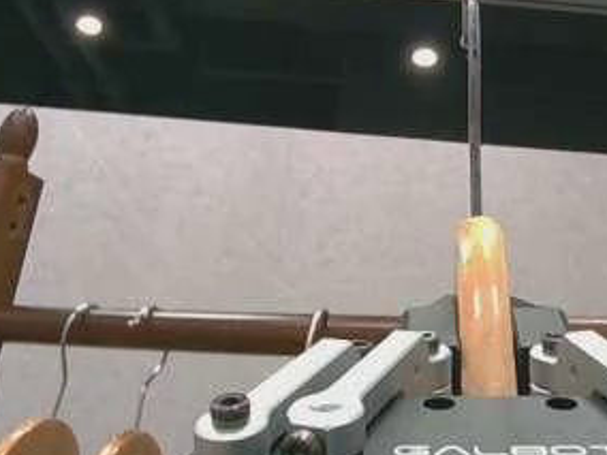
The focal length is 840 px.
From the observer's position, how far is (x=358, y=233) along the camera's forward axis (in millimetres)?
2171

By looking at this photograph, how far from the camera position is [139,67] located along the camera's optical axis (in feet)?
14.01

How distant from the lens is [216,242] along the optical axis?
2196 mm

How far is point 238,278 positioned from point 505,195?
0.71m

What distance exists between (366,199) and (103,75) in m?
2.46

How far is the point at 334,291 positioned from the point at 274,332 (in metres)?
1.65

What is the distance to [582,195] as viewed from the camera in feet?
7.05

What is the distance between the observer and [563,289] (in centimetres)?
207.4

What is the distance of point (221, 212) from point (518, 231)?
0.76 meters

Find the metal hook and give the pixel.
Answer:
(475,88)

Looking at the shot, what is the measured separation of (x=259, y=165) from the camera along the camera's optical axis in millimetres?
2244

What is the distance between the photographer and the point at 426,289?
6.902 feet

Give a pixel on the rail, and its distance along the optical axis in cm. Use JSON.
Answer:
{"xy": [195, 325], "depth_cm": 51.3}

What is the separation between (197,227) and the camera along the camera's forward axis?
7.252 ft

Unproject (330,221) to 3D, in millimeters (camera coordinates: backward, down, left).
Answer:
(-2186, -19, -72)

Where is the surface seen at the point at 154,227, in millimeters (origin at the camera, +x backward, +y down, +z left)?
(-2219, -6, 368)
